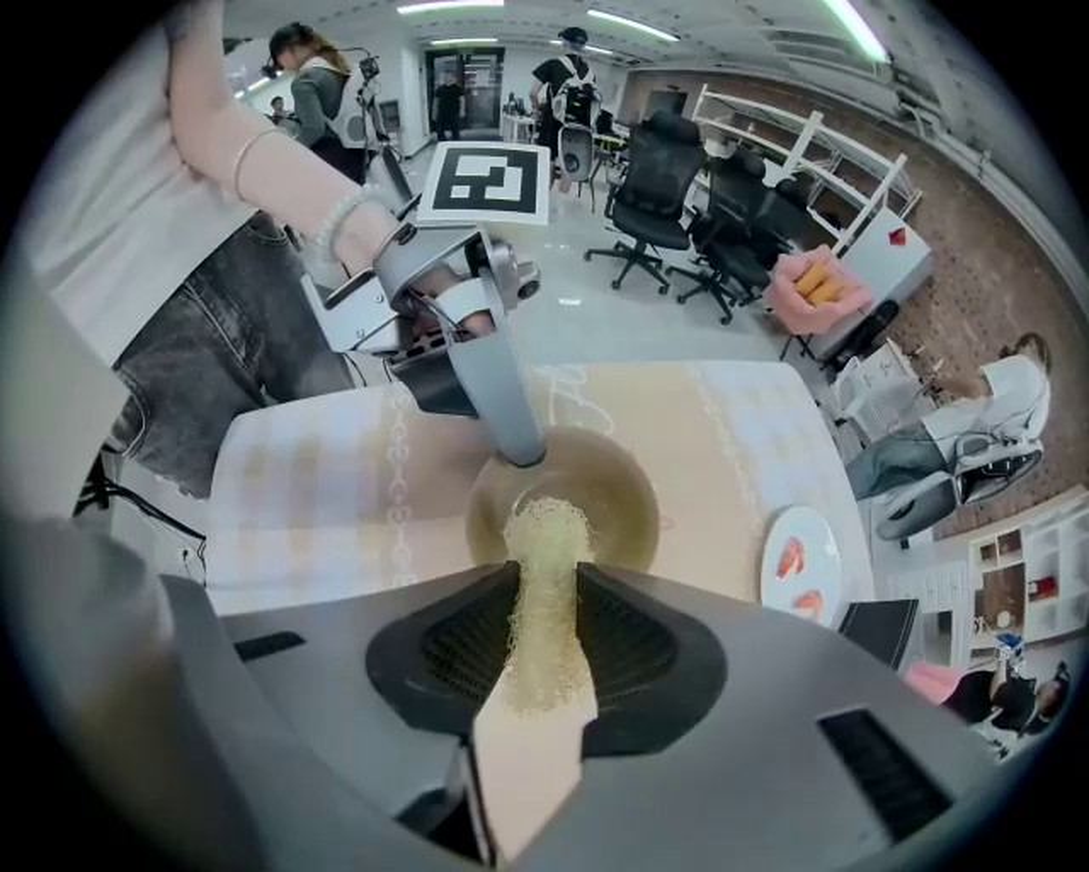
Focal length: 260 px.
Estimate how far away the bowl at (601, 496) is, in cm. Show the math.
Physical size ≈ 12.1 cm
Edge pixels: (471, 492), (658, 501)
Size in pixels = √((658 − 471)² + (501 − 492)²) = 187 px
Distance from the camera = focal length × physical size / size in pixels = 260 × 12.1 / 187 = 16.8 cm
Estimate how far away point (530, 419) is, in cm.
14.1
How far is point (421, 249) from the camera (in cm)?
10.2
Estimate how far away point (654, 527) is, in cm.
15.4
